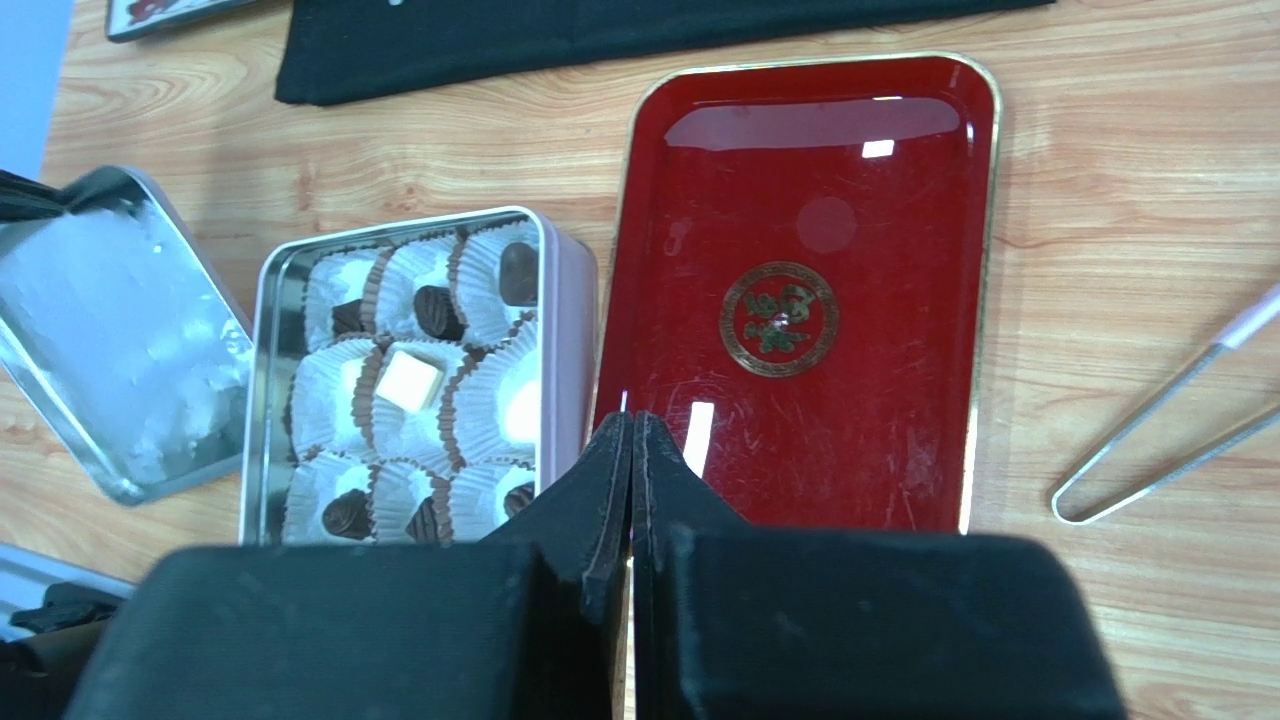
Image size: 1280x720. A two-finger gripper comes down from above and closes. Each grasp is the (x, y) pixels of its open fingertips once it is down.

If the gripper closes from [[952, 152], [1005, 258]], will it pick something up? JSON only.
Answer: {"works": false, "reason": "slips"}

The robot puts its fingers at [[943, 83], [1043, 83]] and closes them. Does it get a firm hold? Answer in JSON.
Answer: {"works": false, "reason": "finger_hits_object"}

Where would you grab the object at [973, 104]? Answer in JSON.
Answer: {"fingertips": [[785, 117], [800, 51]]}

